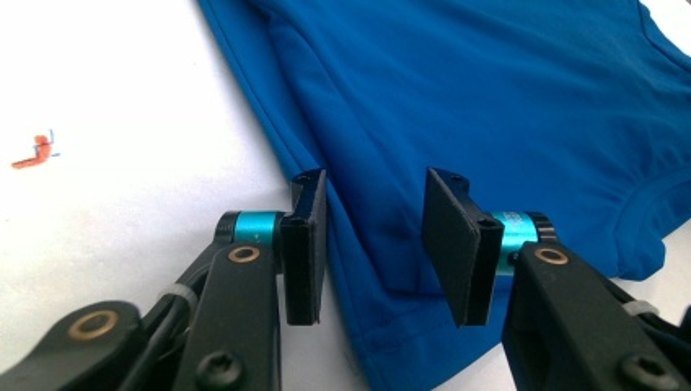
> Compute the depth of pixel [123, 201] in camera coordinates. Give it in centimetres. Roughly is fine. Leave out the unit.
10
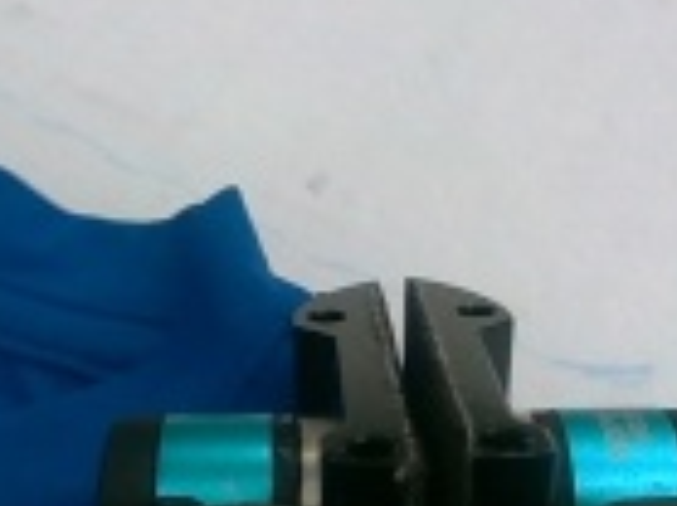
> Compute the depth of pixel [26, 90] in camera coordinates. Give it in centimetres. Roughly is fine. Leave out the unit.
20
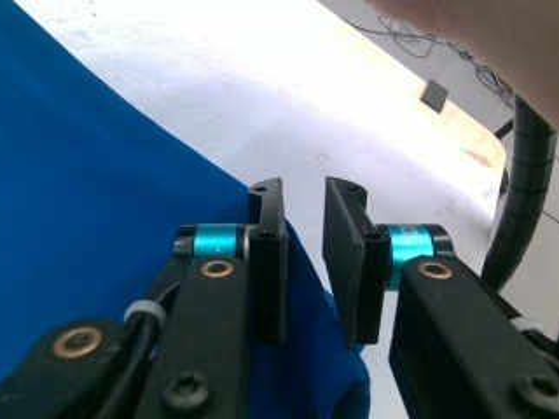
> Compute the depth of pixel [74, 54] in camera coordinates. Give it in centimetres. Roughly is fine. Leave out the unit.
17
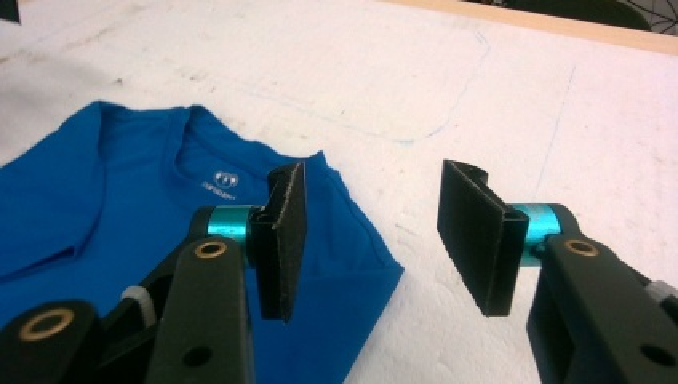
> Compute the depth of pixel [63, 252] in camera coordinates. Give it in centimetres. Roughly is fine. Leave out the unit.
20
